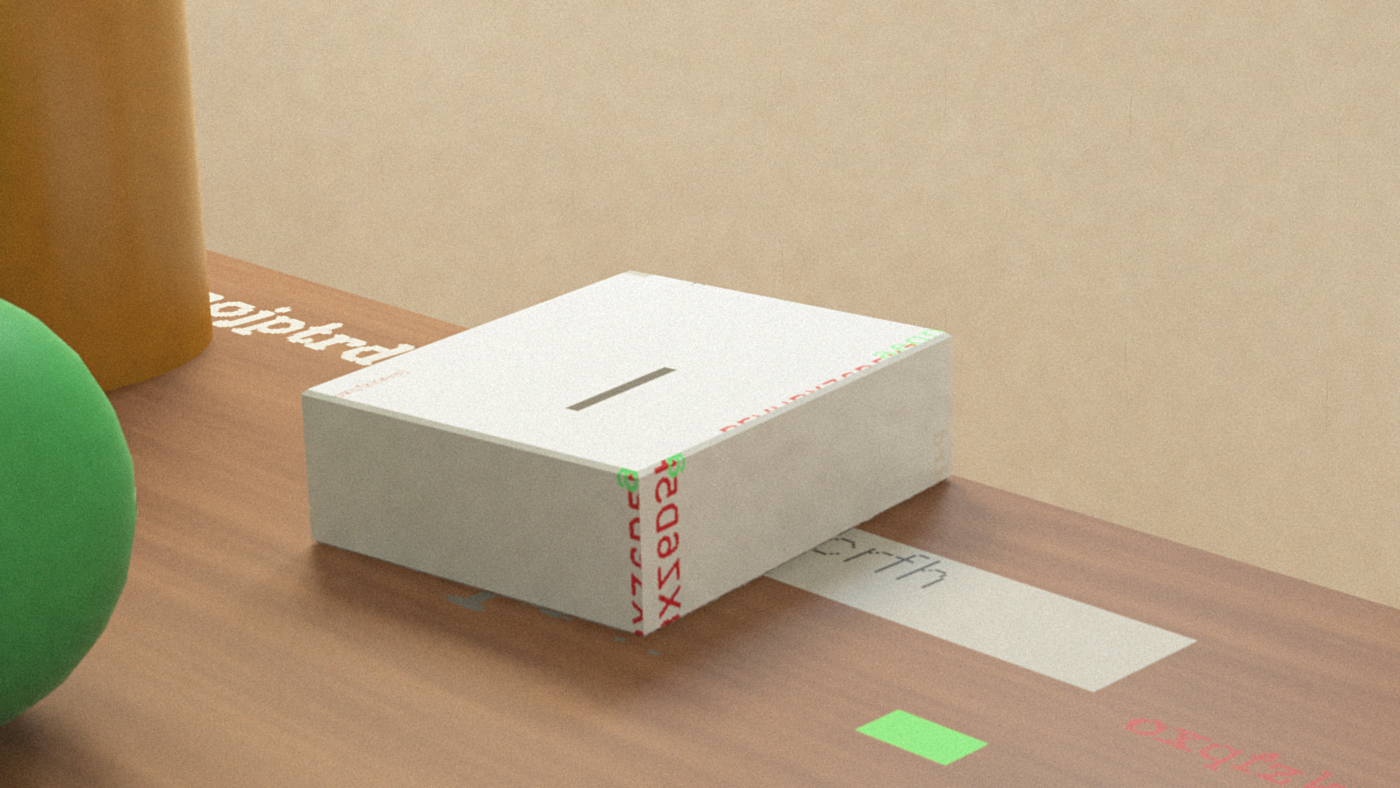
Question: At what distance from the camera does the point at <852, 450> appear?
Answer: 18.6 inches

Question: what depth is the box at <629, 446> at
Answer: 17.3 inches

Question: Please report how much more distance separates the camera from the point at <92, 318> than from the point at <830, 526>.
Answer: 3.2 inches

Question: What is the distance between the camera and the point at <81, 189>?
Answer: 21.5 inches

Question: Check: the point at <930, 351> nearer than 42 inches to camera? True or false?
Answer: True

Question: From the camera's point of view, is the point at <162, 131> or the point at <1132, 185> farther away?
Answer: The point at <1132, 185>

